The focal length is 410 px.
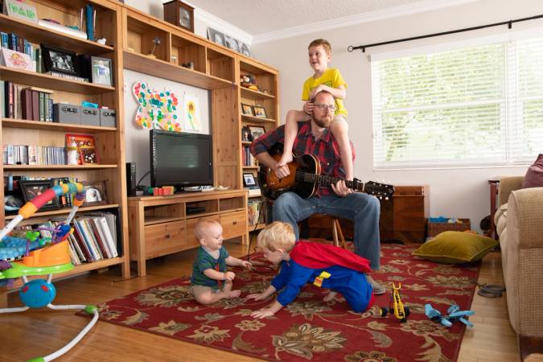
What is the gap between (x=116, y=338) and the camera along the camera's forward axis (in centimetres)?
172

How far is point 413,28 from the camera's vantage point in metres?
4.38

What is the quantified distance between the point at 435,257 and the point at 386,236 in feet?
3.34

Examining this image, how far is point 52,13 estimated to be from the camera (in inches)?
113

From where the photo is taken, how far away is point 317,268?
1.89 meters

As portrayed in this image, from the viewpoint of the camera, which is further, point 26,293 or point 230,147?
point 230,147

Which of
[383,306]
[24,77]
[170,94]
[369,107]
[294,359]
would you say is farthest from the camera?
[369,107]

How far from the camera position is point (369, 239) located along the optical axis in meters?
2.31

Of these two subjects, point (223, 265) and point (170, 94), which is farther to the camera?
point (170, 94)

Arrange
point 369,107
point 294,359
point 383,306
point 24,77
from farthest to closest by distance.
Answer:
1. point 369,107
2. point 24,77
3. point 383,306
4. point 294,359

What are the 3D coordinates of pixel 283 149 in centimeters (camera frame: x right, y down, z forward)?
(8, -21, 266)

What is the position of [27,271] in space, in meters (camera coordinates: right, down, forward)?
(-0.88, 0.33, 1.48)

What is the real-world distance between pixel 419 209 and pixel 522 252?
98.6 inches

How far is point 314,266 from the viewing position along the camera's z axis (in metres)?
1.88

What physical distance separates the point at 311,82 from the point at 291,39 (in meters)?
2.20

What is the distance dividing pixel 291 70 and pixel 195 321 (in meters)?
3.83

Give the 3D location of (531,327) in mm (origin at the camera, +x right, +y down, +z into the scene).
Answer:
(918, 519, 1441)

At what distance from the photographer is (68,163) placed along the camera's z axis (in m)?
2.77

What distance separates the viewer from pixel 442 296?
2.17m

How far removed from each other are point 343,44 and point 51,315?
158 inches

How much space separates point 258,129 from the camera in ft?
16.0

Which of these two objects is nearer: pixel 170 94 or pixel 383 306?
pixel 383 306

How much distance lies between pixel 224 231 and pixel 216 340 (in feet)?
6.73
